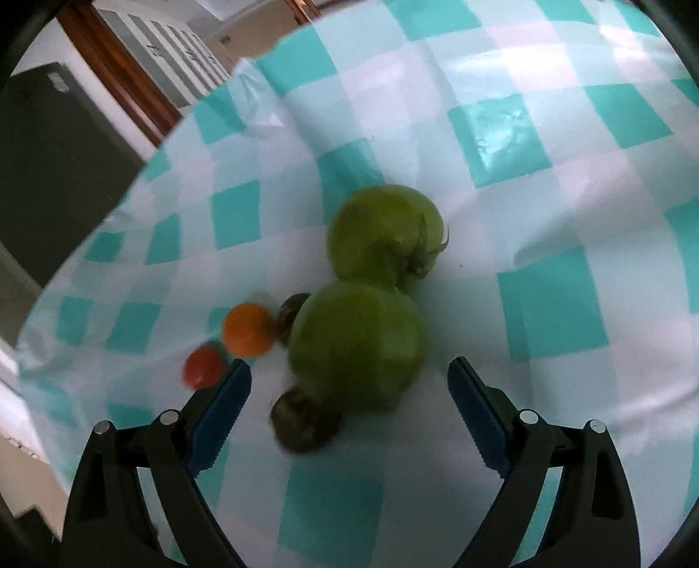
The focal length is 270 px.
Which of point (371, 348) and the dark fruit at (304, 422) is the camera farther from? The dark fruit at (304, 422).
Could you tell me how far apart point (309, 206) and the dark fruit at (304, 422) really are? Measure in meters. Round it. Approximately 0.15 m.
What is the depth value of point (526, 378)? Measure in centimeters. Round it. Approximately 10 cm.
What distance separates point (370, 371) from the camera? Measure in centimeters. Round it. Approximately 9 cm.
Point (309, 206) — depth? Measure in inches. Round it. Approximately 8 in.
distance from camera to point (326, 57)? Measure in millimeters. Approximately 140 mm.
